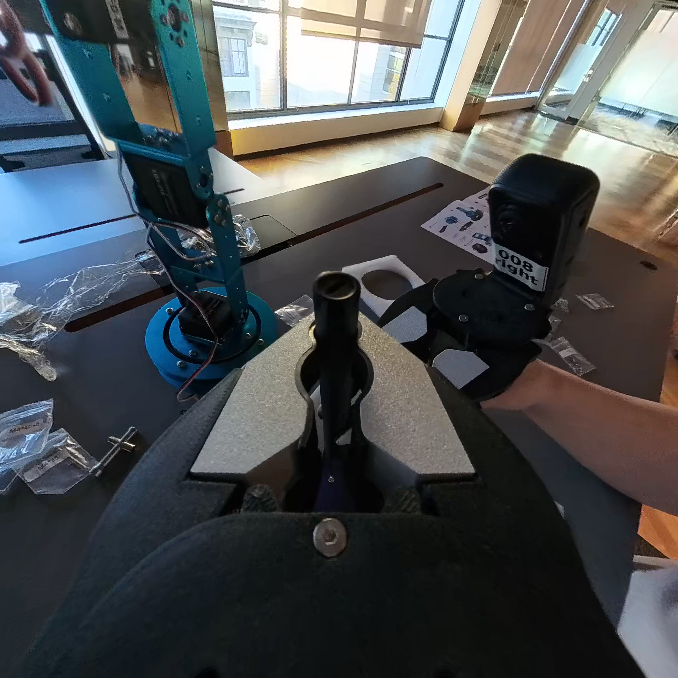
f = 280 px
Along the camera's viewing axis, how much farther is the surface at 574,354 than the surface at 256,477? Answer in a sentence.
The surface at 574,354 sits deeper in the scene than the surface at 256,477, by 0.373 m.
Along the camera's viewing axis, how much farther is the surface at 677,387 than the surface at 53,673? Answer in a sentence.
The surface at 677,387 sits deeper in the scene than the surface at 53,673, by 1.866 m.
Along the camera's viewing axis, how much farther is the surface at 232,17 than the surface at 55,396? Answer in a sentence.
The surface at 232,17 sits deeper in the scene than the surface at 55,396, by 2.421 m.
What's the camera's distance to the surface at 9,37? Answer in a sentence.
The depth at the surface at 9,37 is 0.094 m.
